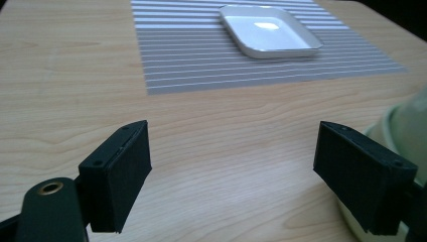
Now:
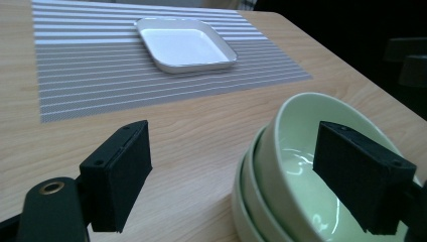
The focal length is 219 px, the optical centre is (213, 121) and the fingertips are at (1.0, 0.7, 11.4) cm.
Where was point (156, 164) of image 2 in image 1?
[251, 142]
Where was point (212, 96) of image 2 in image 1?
[297, 83]
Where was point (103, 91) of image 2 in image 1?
[195, 71]
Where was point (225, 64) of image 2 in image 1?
[309, 51]
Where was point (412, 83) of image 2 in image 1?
out of view
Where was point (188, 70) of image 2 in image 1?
[272, 55]
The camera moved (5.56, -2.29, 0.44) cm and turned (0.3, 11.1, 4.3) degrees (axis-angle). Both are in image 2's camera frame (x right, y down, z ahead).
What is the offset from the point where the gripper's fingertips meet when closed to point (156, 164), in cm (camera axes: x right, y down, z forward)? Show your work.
Same point in image 1: (251, 142)
Lens distortion: small
Without the rotation = (251, 142) rotated by (-0.3, -11.1, -4.3) degrees = (210, 142)
Shift in x = 210 - 156 = 54 px
Pixels from centre = 210 - 213 = -3 px
Depth = (focal length * move right - pixels from centre * move ahead) / shift = (219 * 5.56 - (-3) * 0.44) / 54 = (1217.64 - (-1.32)) / 54 = 1218.96 / 54 = 22.6 cm
Right of the camera = (x - centre x) * depth / focal length = (156 - 213) * 22.6 / 219 = -5.9 cm
Down from the camera = (y - centre y) * depth / focal length = (164 - 121) * 22.6 / 219 = 4.4 cm
Offset = (right, down, depth) - fingertips = (-5.9, 4.4, 22.6) - (1.0, 0.7, 11.4) = (-6.9, 3.7, 11.2) cm
If I closed now, would that point be between the fingertips? no
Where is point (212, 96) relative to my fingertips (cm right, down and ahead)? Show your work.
Same point in image 1: (297, 83)
Lens distortion: small
Without the rotation = (297, 83) rotated by (-0.3, -11.1, -4.3) degrees = (248, 82)
Shift in x = 248 - 212 = 36 px
Pixels from centre = 248 - 213 = 35 px
Depth = (focal length * move right - pixels from centre * move ahead) / shift = (219 * 5.56 - 35 * 0.44) / 36 = (1217.64 - 15.4) / 36 = 1202.24 / 36 = 33.4 cm
Right of the camera = (x - centre x) * depth / focal length = (212 - 213) * 33.4 / 219 = -0.2 cm
Down from the camera = (y - centre y) * depth / focal length = (96 - 121) * 33.4 / 219 = -3.8 cm
Offset = (right, down, depth) - fingertips = (-0.2, -3.8, 33.4) - (1.0, 0.7, 11.4) = (-1.2, -4.5, 22.0) cm
If I closed now, would that point be between the fingertips? no
